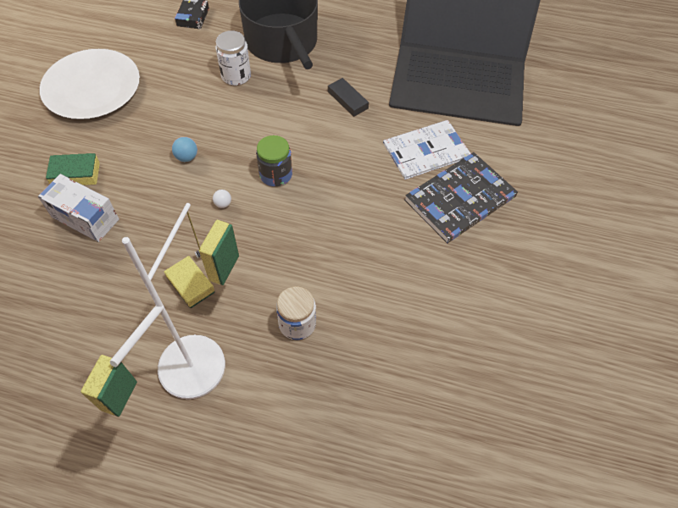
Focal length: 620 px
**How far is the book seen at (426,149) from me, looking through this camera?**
Approximately 4.8 ft

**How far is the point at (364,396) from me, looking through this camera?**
Approximately 3.8 ft

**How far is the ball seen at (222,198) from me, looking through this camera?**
Approximately 4.4 ft

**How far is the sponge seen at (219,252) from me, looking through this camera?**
Approximately 3.5 ft

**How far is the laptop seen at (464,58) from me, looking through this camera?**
Approximately 5.3 ft

